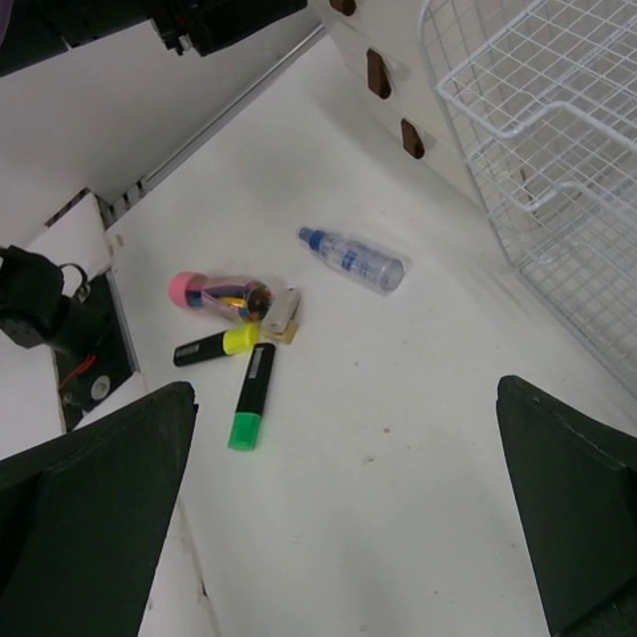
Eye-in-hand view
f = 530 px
<question>Tell me the name of whichever is closer to the gripper's fingertips, the bottle at column 353, row 258 or the rack at column 627, row 146.</question>
<answer>The rack</answer>
<question>To put the pink tube at column 218, row 292 where the bottle at column 353, row 258 is, should it go right or left in the photo?</question>
<answer>Right</answer>
<question>Using the rack at column 627, row 146 as the origin, is the pink tube at column 218, row 292 up or down along the image's vertical axis?</question>
<answer>Down</answer>
<question>Which way, closer to the camera or farther from it, must the pink tube at column 218, row 292 be carried to arrive at the rack at column 627, row 146?</question>
<answer>Closer</answer>
